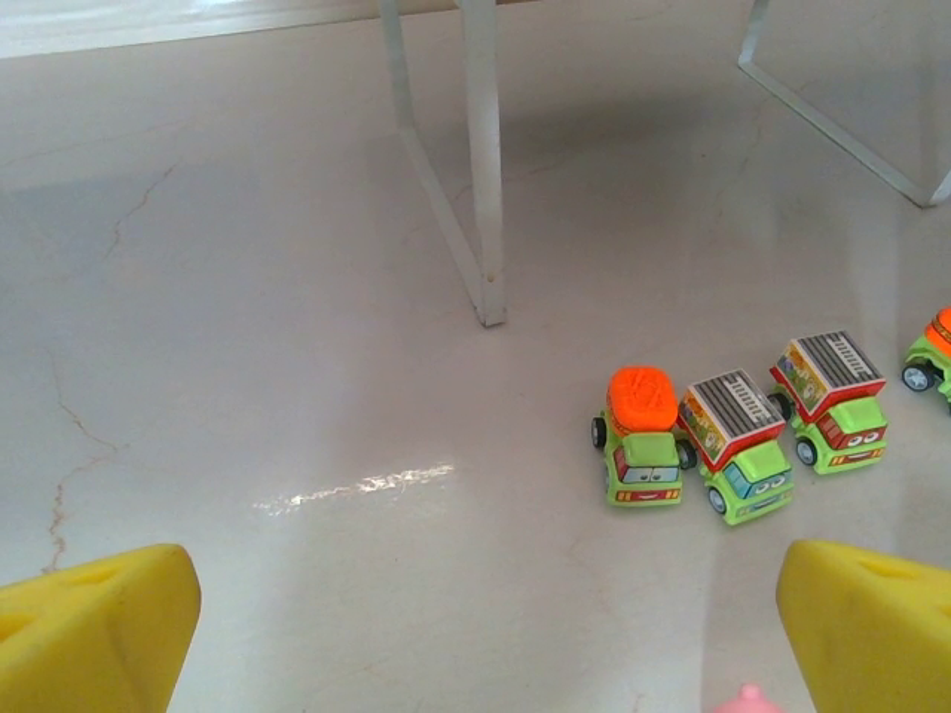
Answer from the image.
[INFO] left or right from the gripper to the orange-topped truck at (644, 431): Right
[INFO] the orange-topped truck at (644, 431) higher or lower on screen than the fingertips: Higher
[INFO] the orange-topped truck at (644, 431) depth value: 226mm
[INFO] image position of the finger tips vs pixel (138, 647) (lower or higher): Higher
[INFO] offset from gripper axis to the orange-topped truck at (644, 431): 62mm right, 52mm down
